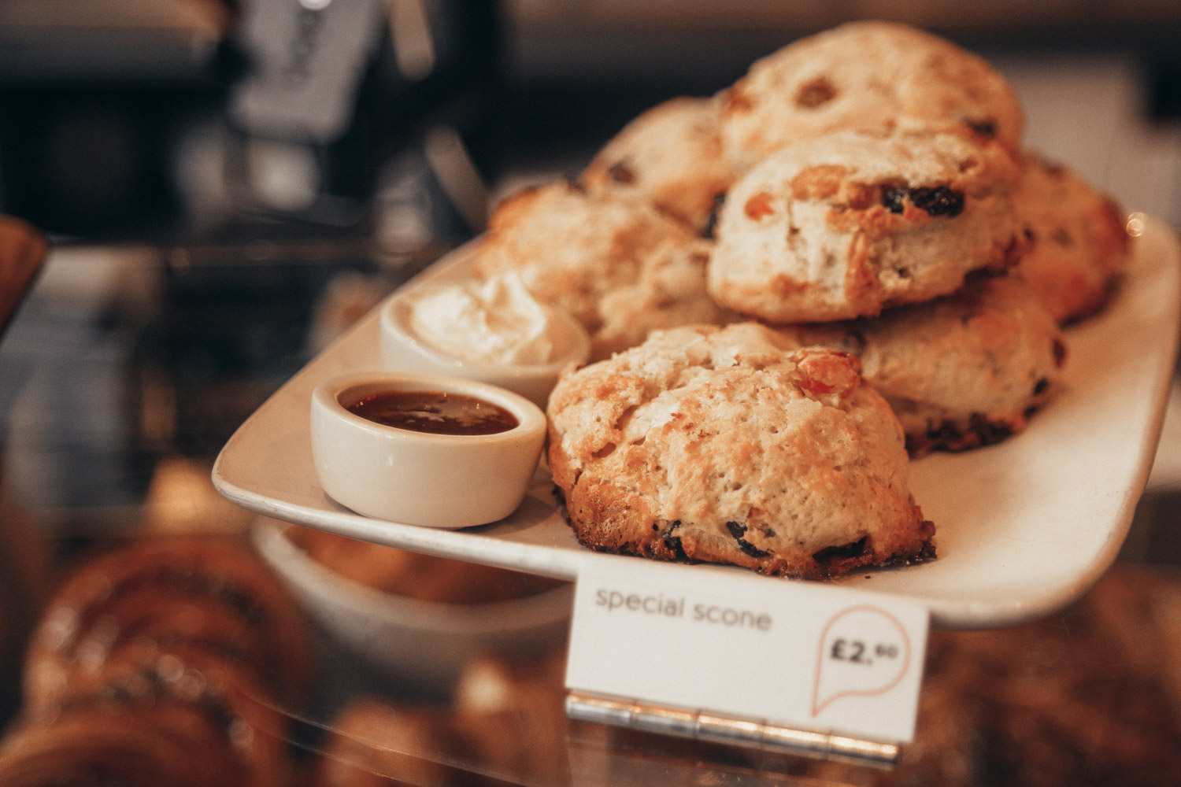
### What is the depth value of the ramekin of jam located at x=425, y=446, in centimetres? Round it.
Looks like 31 cm.

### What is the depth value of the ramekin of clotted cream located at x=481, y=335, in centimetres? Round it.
Looks like 38 cm.

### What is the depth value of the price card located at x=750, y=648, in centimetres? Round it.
Looks like 27 cm.

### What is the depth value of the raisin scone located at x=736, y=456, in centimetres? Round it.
Looks like 30 cm.

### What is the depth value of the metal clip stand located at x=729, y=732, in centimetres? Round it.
Looks like 28 cm.

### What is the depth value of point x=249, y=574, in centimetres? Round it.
Looks like 33 cm.

